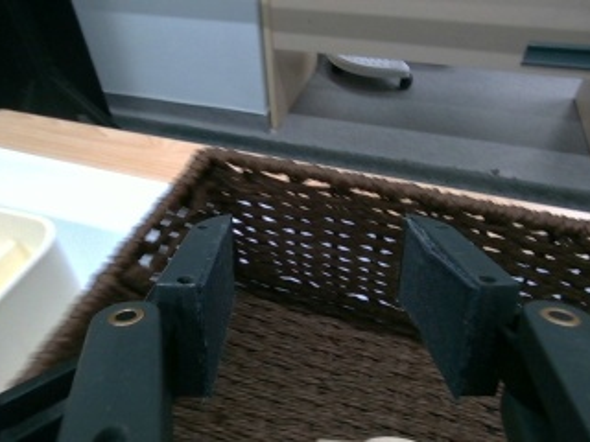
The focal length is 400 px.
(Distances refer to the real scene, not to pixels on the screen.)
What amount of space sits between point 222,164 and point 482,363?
183 millimetres

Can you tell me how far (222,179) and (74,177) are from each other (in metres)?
0.265

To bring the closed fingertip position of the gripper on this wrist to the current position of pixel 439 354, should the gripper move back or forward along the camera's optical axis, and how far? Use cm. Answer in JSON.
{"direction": "back", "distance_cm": 3.1}

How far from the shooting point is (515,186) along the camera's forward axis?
128.3 cm

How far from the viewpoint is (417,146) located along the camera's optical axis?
1.443m

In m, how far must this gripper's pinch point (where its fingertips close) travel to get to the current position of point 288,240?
0.151

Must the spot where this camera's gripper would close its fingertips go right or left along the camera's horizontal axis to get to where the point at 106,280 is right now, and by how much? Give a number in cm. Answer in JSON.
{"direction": "left", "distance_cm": 8.6}

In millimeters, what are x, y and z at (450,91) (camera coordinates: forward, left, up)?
(1712, -661, 552)

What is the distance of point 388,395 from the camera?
9.56 inches

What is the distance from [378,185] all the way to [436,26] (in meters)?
1.171

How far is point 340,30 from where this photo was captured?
1262mm

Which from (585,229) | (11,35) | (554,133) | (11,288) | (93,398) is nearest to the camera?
(93,398)

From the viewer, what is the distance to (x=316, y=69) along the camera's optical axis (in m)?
1.904

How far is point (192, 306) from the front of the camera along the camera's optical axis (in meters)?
0.070

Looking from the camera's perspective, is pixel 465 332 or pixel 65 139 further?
pixel 65 139

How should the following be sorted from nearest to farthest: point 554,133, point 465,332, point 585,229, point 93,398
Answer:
point 93,398 < point 465,332 < point 585,229 < point 554,133

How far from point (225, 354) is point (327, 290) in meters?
0.084

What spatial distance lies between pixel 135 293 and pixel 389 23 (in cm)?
125.7

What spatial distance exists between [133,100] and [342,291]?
162.2 cm

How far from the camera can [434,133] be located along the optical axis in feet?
4.920

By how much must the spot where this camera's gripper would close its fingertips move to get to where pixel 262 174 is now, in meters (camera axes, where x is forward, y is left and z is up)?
(0.114, 0.024, 0.035)

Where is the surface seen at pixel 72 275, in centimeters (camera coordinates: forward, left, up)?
(27.1, 15.4, -3.8)

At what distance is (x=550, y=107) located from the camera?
160.1 cm

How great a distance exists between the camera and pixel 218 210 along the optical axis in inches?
9.81

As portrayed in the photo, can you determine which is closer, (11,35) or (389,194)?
(389,194)

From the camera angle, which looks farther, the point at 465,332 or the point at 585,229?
the point at 585,229

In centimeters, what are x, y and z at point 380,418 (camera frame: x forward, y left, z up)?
(23.3, -5.0, -11.5)
